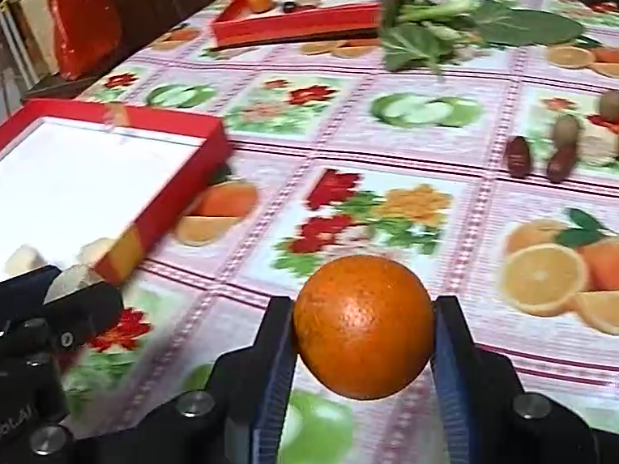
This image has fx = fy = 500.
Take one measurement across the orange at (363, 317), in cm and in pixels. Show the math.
Physical size: about 3.3 cm
Endpoints: (363, 255), (363, 399)
Size in pixels = 399 - 255 = 144 px
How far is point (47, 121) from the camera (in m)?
0.440
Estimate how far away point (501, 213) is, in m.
0.273
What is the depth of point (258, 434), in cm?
7.0
